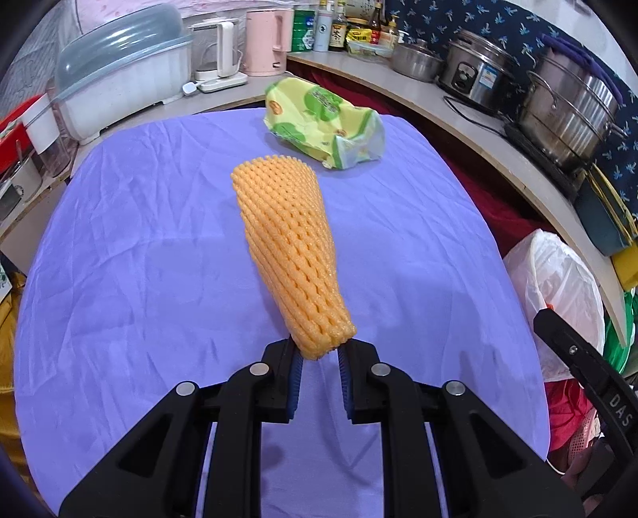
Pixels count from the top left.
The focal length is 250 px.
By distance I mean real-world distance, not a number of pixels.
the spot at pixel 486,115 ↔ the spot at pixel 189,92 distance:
0.89 metres
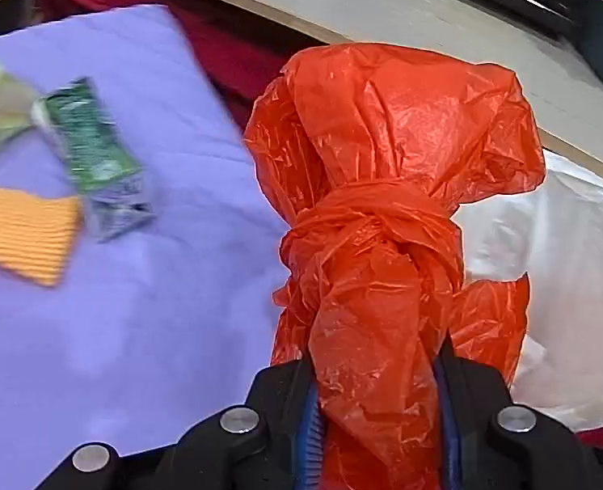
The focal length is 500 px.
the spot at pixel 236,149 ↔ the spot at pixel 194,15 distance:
0.34 metres
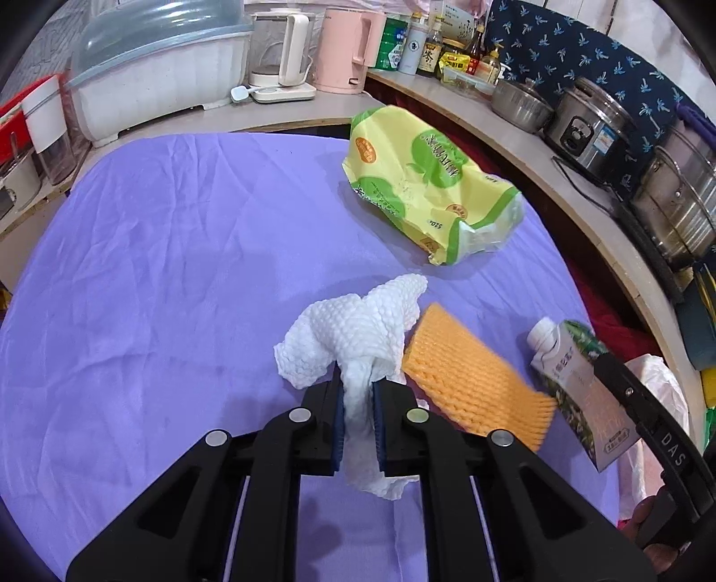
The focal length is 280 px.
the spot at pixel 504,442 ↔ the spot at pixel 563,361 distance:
0.15 metres
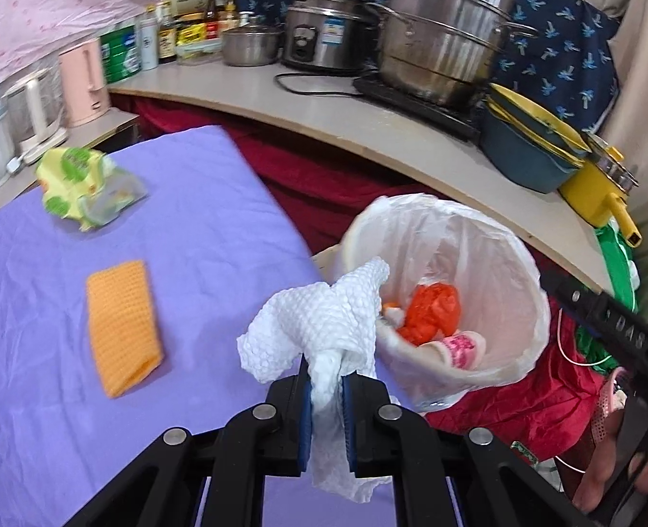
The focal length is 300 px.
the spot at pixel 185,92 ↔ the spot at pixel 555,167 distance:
0.76 metres
